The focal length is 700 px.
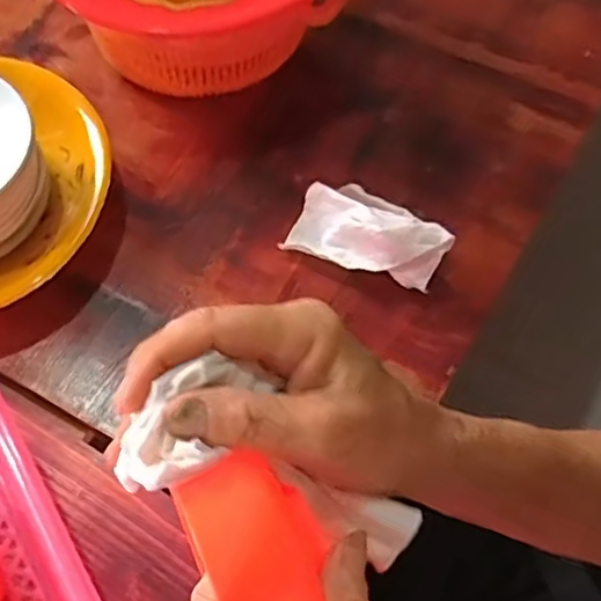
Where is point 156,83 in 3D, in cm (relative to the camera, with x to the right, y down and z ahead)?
(-12.5, -17.7, 60.6)

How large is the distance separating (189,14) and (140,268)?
18.9 centimetres

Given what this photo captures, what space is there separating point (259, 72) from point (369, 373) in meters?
0.392

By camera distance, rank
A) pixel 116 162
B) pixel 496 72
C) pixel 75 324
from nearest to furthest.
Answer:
pixel 75 324, pixel 116 162, pixel 496 72

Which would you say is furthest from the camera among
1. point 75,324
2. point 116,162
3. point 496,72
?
point 496,72

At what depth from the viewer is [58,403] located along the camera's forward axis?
18.36 inches

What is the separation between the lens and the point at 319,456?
0.238 meters

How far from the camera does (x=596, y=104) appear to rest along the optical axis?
0.621m

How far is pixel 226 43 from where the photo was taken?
0.550 metres

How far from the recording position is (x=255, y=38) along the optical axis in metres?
0.551

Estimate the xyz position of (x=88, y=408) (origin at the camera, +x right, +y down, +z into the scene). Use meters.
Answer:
(-0.150, 0.077, 0.468)

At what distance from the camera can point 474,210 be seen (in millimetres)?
560

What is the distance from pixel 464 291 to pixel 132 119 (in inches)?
11.96

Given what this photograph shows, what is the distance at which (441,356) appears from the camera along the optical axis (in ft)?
1.613

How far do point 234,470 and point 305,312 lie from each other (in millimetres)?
63

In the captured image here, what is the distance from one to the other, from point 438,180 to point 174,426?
0.396m

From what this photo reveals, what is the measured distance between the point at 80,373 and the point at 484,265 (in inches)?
11.97

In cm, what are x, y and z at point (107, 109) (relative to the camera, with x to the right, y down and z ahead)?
(-16.7, -15.7, 60.0)

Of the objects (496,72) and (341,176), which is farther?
(496,72)

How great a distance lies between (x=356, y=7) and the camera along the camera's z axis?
670 millimetres

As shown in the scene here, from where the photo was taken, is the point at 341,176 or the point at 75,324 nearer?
the point at 75,324

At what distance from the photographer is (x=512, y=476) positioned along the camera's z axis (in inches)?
11.29
